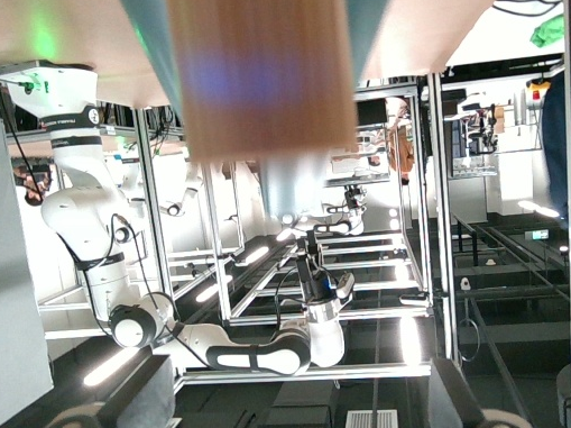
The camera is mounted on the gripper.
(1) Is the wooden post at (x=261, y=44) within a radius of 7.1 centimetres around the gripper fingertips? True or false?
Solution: false
